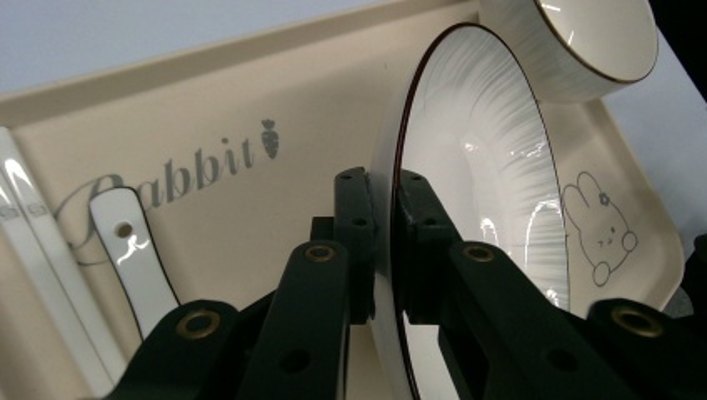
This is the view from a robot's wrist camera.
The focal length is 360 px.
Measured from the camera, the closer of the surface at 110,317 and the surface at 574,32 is the surface at 110,317.
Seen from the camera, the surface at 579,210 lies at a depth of twenty-six centimetres.
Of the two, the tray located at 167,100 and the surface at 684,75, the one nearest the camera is the tray located at 167,100.
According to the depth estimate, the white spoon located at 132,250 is fourteen centimetres from the camera.
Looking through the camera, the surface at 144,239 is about fifteen centimetres away.
